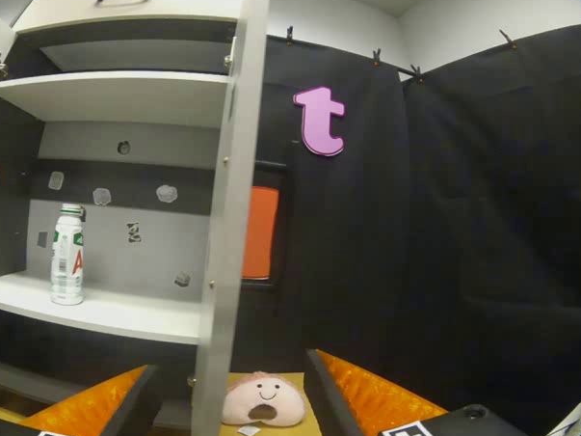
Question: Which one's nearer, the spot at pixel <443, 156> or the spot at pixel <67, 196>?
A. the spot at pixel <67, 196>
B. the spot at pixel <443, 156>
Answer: A. the spot at pixel <67, 196>

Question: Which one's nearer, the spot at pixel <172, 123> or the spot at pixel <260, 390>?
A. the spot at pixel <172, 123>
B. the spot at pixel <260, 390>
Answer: B. the spot at pixel <260, 390>

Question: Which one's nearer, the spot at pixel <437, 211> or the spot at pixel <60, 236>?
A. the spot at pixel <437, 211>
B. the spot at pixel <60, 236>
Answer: B. the spot at pixel <60, 236>

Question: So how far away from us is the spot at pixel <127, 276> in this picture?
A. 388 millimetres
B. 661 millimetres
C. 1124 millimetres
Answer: B. 661 millimetres

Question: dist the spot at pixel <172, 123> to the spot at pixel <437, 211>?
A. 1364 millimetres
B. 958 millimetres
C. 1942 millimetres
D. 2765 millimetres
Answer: B. 958 millimetres

